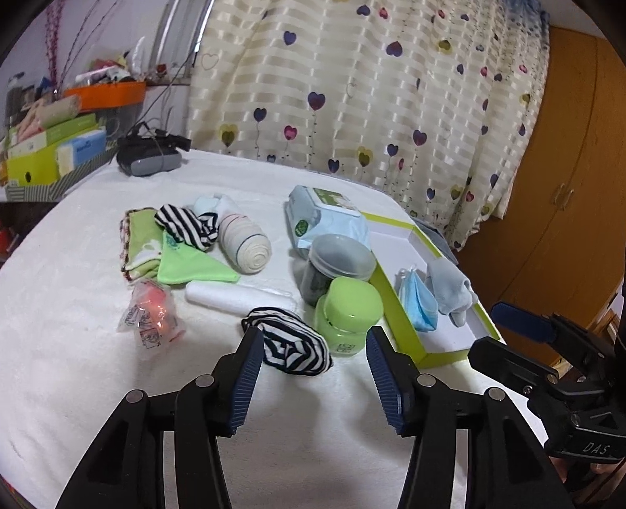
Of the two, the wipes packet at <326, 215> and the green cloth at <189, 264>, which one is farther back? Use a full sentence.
Measured from the camera, the farther of the wipes packet at <326, 215> and the green cloth at <189, 264> is the wipes packet.
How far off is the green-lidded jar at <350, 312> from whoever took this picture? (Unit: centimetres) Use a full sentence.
Measured from the camera, the green-lidded jar at <350, 312> is 18.7 centimetres away.
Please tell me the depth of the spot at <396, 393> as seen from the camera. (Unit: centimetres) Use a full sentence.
Relative to the camera, the spot at <396, 393> sits at a depth of 6.9 centimetres.
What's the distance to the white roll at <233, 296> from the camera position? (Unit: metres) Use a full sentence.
The z-distance from the camera to the white roll at <233, 296> is 0.210 metres.
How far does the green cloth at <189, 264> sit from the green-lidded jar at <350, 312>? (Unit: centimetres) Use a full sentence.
As the crow flies, the green-lidded jar at <350, 312> to the green cloth at <189, 264> is 15.7 centimetres.
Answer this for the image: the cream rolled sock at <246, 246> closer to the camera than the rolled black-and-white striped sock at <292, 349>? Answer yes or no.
No.
